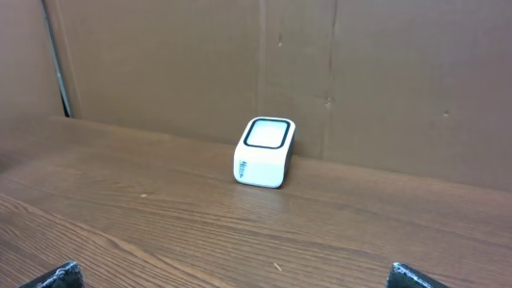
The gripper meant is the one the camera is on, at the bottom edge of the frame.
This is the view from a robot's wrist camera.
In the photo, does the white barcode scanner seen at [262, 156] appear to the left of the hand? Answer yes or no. No
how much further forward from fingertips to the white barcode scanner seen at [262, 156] Approx. 40.9 cm
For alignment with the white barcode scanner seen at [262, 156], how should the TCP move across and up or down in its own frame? Right by 4.6 cm / down by 13.2 cm
